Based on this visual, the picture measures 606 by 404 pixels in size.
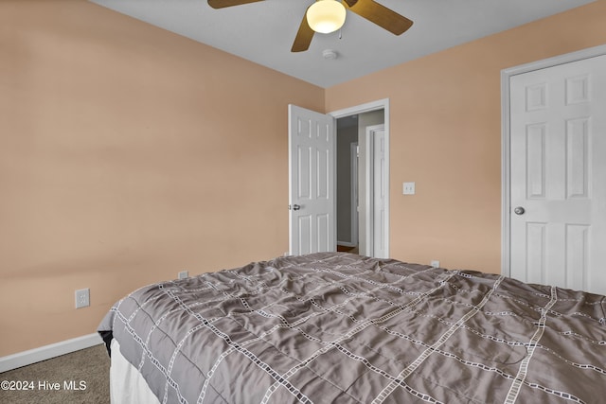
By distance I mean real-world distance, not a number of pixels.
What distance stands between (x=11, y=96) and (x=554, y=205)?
151 inches

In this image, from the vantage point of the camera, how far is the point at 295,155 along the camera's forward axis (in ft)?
10.7

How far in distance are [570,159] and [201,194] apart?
2.98 m

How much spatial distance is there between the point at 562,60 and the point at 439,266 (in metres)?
1.92

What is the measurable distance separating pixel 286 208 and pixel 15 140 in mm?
2295

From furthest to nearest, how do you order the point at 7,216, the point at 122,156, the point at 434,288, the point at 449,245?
1. the point at 449,245
2. the point at 122,156
3. the point at 7,216
4. the point at 434,288

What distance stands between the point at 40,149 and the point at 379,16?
2295 mm

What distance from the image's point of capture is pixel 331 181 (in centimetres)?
381

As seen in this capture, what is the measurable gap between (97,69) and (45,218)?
1.11 meters

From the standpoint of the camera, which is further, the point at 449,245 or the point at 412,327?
the point at 449,245

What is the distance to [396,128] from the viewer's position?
3227 millimetres

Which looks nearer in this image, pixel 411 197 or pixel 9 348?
pixel 9 348

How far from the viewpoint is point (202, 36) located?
104 inches

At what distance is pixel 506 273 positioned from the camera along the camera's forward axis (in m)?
2.53

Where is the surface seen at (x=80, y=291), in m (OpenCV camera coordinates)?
(-1.58, 0.64, 2.14)

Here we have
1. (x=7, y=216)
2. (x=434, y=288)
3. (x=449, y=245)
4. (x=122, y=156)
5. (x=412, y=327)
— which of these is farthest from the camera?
(x=449, y=245)

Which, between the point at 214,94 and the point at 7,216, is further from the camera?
the point at 214,94

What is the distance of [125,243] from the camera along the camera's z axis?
7.68ft

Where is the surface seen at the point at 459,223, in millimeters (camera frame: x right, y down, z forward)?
(1452, 202, 2801)

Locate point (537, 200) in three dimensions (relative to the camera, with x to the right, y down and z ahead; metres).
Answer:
(1.85, -0.01, 2.39)

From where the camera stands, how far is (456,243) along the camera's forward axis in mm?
2816

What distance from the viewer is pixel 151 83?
2.47 metres

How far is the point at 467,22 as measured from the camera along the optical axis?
241cm
